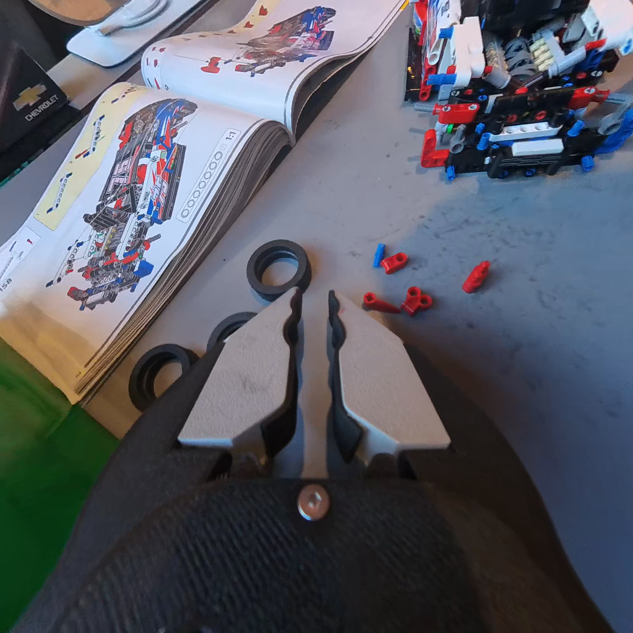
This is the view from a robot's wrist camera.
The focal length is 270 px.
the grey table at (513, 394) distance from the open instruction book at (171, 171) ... 27.4 centimetres
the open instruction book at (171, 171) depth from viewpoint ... 20.9 centimetres
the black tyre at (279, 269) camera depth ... 19.0 centimetres
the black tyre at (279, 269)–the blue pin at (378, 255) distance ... 6.9 centimetres
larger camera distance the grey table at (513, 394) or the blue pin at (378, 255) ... the blue pin
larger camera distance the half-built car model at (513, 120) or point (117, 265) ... point (117, 265)
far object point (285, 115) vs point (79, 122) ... point (79, 122)
